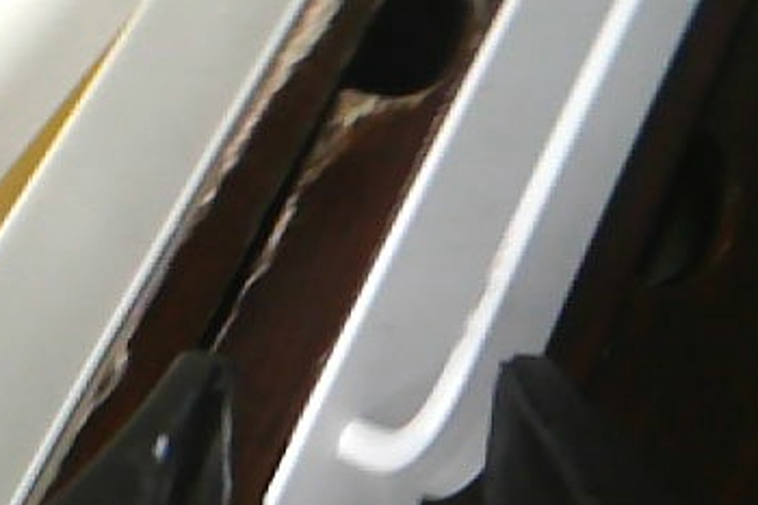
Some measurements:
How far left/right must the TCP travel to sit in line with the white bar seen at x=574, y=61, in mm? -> 45 right
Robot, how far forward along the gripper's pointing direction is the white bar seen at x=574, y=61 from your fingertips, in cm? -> 10.4
